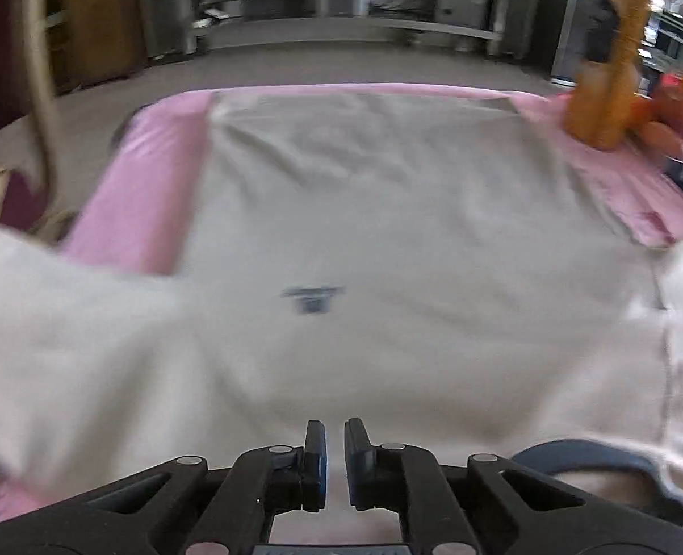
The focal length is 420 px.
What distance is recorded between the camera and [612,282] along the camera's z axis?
0.287m

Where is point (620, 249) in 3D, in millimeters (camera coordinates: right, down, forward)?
(249, -33, 320)

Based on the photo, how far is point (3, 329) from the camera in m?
0.167

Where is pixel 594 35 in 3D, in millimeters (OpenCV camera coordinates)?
(309, -311, 393)

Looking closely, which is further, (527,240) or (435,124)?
(435,124)

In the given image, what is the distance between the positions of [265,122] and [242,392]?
328mm

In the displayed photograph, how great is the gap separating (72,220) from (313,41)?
2120 mm

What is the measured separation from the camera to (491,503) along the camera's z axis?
0.234 ft

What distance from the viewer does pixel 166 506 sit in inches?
2.61

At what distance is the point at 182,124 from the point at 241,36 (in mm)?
1900

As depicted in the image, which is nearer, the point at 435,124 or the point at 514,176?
the point at 514,176

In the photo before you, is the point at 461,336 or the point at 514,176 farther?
the point at 514,176

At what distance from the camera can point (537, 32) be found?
1.924 metres

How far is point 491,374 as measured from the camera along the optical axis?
22.4 cm

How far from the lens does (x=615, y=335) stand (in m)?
0.249

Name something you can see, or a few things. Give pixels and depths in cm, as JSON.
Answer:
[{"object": "small dark logo", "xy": [314, 299], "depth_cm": 26.0}, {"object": "dark-edged collar", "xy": [590, 468], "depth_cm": 17.8}, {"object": "wooden cabinet", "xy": [96, 25], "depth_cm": 155.0}, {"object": "pink bed cover", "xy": [142, 195], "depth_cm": 34.4}, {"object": "orange plush giraffe", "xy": [608, 94], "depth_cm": 41.9}]

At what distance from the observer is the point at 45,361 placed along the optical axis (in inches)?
7.17

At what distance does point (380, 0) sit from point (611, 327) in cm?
231.4
